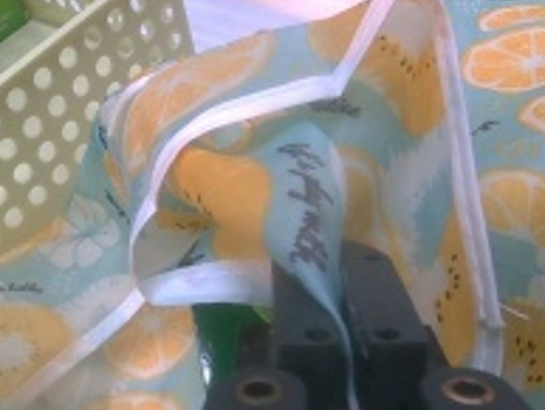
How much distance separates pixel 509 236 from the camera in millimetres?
147

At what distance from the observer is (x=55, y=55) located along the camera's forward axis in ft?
0.85

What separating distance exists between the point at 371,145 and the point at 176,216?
0.154ft

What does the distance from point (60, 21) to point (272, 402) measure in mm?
392

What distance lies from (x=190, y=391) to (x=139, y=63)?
164mm

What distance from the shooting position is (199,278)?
0.12 metres

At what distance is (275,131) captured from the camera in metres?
0.14

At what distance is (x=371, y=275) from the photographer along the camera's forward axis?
9.5 centimetres

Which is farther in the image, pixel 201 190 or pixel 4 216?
pixel 4 216

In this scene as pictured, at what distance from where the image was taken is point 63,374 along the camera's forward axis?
229 mm

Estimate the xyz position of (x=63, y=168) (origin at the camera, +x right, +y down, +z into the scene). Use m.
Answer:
(-0.098, -0.017, 0.289)

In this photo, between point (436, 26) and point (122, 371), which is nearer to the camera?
point (436, 26)

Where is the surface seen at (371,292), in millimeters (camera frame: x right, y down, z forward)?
(15, 13, 90)

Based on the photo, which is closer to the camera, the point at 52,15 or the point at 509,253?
the point at 509,253

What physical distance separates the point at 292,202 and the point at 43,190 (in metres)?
0.21

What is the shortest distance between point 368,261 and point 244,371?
0.04m

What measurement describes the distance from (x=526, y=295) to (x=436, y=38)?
0.06 metres

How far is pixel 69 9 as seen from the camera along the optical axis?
0.39m

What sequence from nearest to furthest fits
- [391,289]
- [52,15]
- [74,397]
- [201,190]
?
[391,289] → [201,190] → [74,397] → [52,15]

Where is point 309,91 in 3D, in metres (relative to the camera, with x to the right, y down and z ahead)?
(0.008, -0.025, 0.140)

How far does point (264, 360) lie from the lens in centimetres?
8.4

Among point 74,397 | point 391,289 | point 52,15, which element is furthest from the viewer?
point 52,15

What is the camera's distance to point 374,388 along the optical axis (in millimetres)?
77
